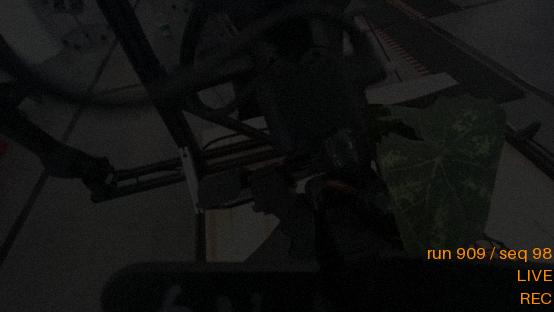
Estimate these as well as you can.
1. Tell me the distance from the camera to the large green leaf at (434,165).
83 millimeters
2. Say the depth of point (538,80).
2080 millimeters
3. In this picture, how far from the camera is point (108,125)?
2428 millimeters
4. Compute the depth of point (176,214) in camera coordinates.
1645 millimeters
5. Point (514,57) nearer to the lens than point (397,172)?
No
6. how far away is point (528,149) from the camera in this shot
613 millimeters
